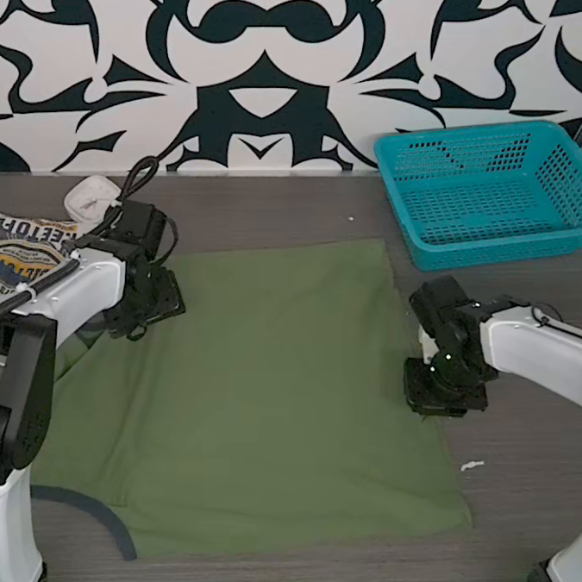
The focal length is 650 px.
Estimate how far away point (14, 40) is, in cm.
107.4
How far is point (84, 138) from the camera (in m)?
1.20
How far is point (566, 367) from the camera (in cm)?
57.6
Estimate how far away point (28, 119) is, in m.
1.18
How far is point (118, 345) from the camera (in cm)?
98.3
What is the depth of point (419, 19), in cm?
104.2
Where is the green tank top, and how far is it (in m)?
(284, 403), 0.945 m
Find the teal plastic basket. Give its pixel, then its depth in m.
(514, 190), 1.217 m
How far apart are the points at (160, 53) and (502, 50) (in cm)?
56.7
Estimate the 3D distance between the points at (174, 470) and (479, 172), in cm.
77.4
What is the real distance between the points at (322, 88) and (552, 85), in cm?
40.1
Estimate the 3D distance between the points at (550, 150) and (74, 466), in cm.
96.3
